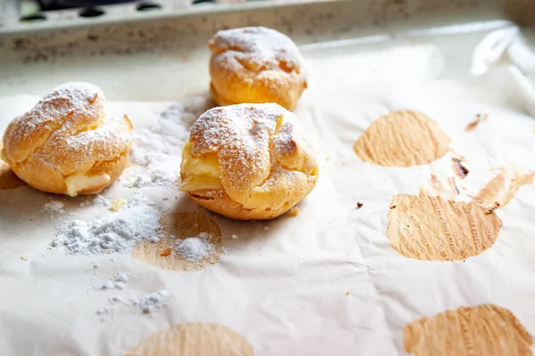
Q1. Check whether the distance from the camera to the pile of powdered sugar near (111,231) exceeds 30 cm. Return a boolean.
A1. true

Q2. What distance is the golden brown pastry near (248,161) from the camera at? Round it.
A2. 38 cm

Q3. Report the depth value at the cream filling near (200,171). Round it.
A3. 39 cm

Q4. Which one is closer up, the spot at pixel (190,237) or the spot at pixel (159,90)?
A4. the spot at pixel (190,237)

